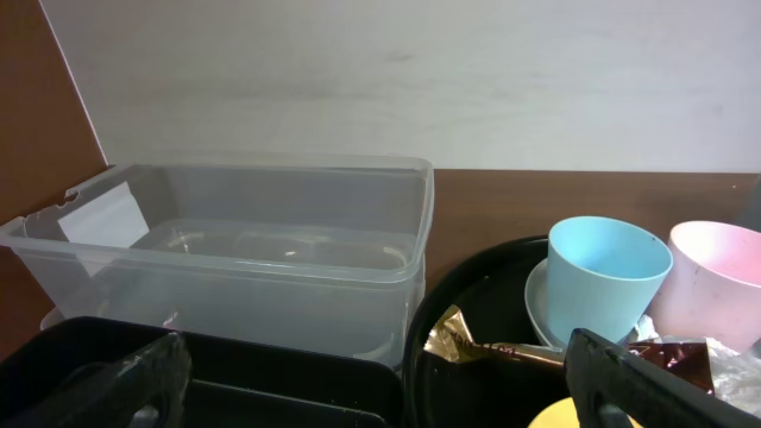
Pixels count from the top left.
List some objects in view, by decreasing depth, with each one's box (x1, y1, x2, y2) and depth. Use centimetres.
- clear plastic container: [0, 156, 433, 367]; 41.9 cm
- black round tray: [403, 237, 570, 428]; 37.1 cm
- white bowl: [524, 259, 566, 350]; 35.2 cm
- light blue cup: [547, 216, 673, 344]; 29.4 cm
- brown snack wrapper: [423, 306, 713, 394]; 29.3 cm
- pink cup: [648, 221, 761, 352]; 24.5 cm

